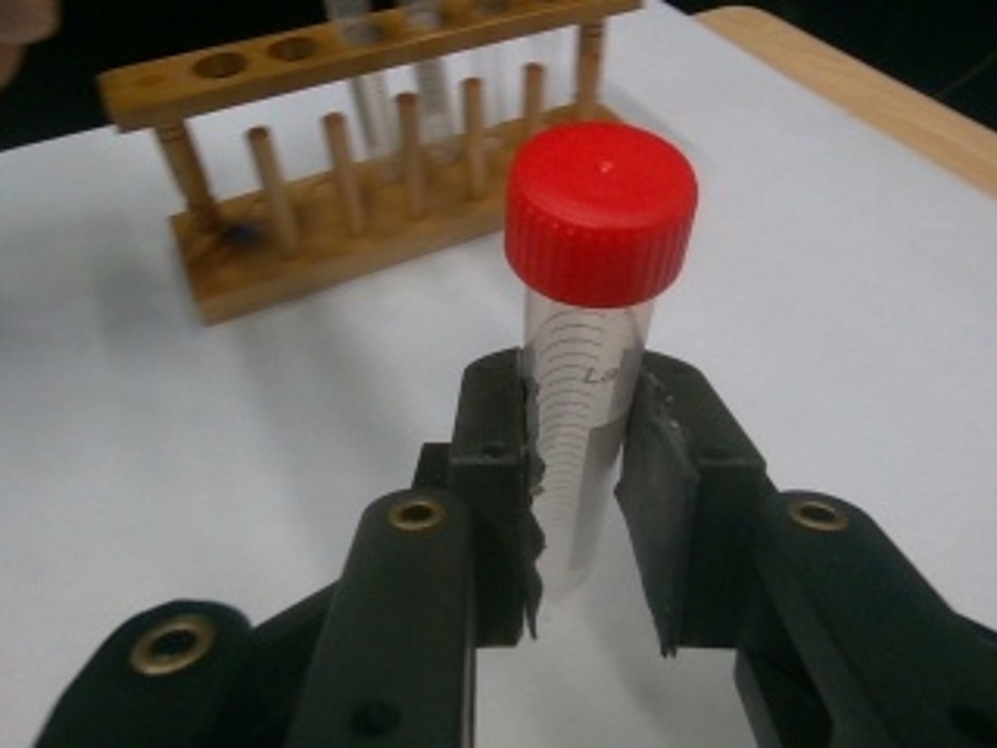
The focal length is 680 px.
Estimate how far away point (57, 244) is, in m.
0.333
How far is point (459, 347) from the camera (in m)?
0.284
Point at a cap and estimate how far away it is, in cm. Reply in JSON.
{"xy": [599, 188], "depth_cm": 6.3}
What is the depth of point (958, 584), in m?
0.216
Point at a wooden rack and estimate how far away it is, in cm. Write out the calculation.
Location: (278, 241)
Opposite edges: (370, 45), (422, 253)
Size in the image = √((422 - 370)² + (253 - 45)²) = 214 px
True size ≈ 9.0 cm
Distance = focal length · true size / size in the image = 680 · 9.0 / 214 = 28.6 cm
